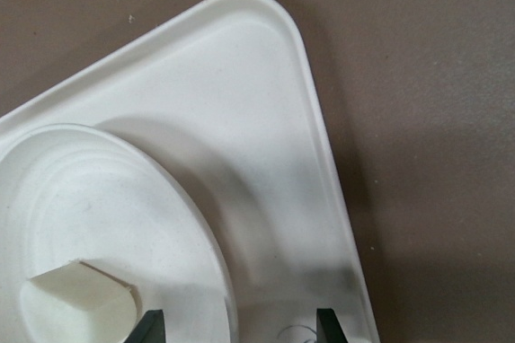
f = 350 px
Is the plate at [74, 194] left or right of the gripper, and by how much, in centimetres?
left 10.7 cm
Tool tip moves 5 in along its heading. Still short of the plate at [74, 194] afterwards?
no
